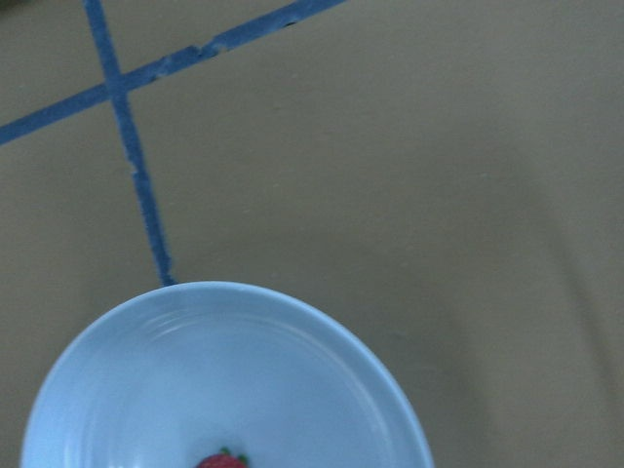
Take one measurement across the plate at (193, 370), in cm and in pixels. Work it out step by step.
Real size ≈ 16.5 cm
Opposite edges: (49, 374), (390, 374)
Apparent size = 390 − 49 = 341 px
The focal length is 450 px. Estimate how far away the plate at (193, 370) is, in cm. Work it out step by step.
Distance = focal length × real size / apparent size = 450 × 16.5 / 341 = 21.8 cm
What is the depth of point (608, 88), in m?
0.196
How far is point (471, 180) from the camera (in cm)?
20.9
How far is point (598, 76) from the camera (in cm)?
19.7
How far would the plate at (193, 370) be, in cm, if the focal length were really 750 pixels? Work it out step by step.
Distance = focal length × real size / apparent size = 750 × 16.5 / 341 = 36.3 cm
